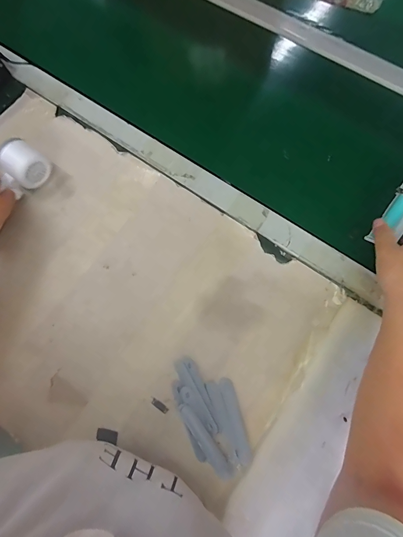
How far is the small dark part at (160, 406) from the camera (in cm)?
39.9
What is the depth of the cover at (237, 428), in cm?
39.2
